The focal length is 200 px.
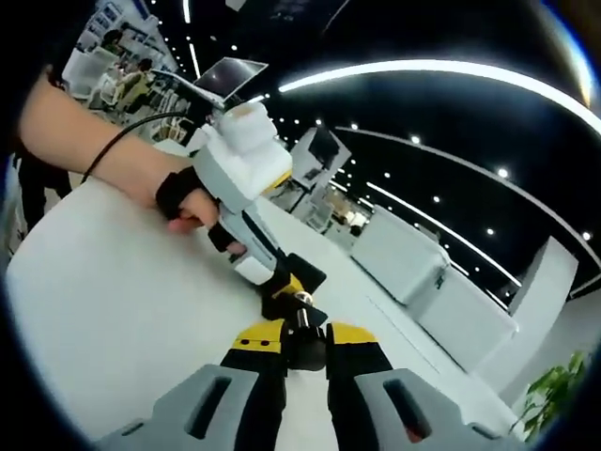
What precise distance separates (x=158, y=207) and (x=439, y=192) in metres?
4.834

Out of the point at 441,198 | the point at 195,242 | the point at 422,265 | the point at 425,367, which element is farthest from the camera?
the point at 441,198

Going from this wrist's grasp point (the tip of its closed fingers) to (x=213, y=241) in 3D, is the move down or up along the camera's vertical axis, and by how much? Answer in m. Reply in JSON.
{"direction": "up", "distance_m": 0.043}

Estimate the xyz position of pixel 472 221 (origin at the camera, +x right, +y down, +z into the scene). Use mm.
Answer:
(3758, -112, 3405)

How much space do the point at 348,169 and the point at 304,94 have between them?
2277 mm

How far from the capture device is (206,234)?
0.207 meters

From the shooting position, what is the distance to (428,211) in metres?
4.452

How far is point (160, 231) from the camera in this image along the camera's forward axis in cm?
14.4

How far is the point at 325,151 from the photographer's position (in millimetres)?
2028

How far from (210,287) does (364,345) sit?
125mm

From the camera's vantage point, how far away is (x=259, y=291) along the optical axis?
190 mm

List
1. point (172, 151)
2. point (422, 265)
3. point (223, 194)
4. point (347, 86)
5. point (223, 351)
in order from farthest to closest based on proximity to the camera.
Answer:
point (347, 86), point (422, 265), point (172, 151), point (223, 194), point (223, 351)

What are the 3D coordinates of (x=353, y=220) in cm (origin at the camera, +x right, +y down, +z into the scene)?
(96.7, -12.7, 425.6)

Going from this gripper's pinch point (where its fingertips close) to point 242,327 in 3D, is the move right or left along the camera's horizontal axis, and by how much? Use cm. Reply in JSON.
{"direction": "left", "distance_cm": 6.2}

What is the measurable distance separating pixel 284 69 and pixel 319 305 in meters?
4.344

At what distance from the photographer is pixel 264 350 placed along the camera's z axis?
7.3 centimetres

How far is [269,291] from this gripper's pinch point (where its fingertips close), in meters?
0.071

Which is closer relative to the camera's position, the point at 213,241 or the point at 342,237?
the point at 213,241

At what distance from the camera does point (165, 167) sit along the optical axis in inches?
5.00

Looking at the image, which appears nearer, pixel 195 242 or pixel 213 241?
pixel 213 241

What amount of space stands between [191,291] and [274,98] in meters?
5.492

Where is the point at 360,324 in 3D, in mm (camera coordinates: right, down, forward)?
(84, 162, 290)

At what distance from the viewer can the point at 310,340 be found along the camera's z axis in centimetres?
9.9

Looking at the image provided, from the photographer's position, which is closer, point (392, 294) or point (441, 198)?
point (392, 294)

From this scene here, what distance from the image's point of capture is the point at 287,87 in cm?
340.8

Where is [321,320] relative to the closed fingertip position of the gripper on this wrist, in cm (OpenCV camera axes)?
(-0.1, 2.3, 2.3)

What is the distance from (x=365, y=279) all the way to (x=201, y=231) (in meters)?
0.617
